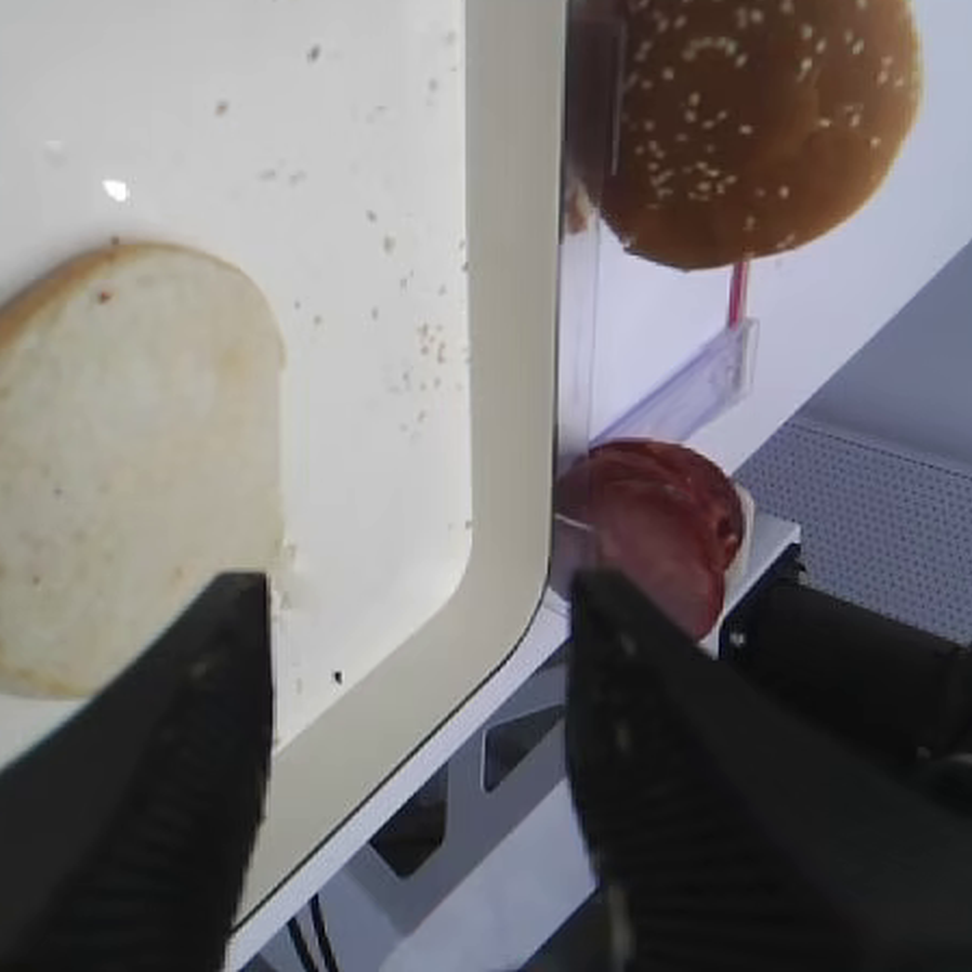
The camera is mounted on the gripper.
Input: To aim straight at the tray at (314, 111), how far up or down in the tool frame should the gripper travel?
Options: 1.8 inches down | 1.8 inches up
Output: 1.8 inches up
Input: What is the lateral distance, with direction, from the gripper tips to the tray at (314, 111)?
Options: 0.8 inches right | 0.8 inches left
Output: 0.8 inches left
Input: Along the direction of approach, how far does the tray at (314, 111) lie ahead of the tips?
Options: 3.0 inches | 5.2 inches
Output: 5.2 inches
